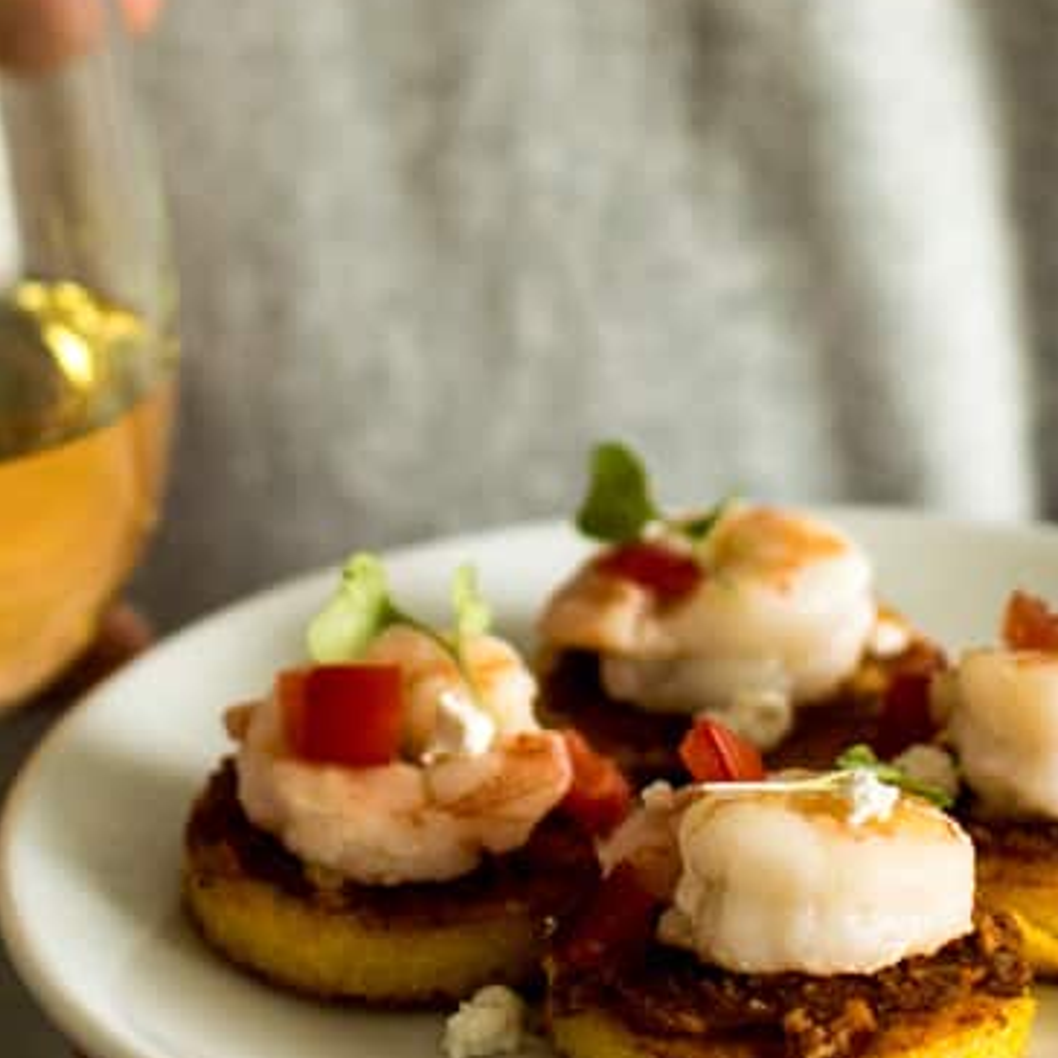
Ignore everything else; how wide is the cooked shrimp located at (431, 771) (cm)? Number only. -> 3.9
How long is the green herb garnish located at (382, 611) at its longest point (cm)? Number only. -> 2.2
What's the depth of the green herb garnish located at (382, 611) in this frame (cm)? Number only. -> 57.3
